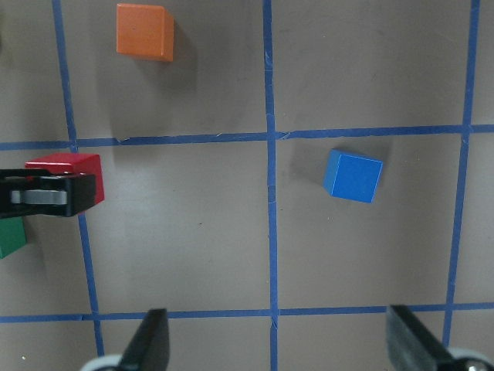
**Which direction should the gripper move sideways to line up with the blue block at column 352, row 175?**
right

**relative to the red block at column 60, row 164, is the blue block at column 352, row 175 left or right in the picture?**
right

**Would a 2.9 in forward shift leave the gripper's fingertips short of the red block at column 60, row 164? (yes/no)**
yes

